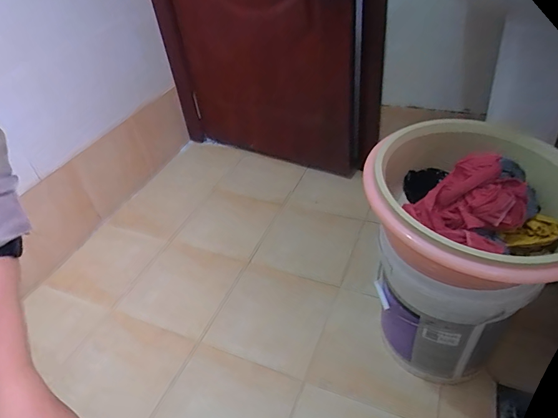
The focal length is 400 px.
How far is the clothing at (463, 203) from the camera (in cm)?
68.5
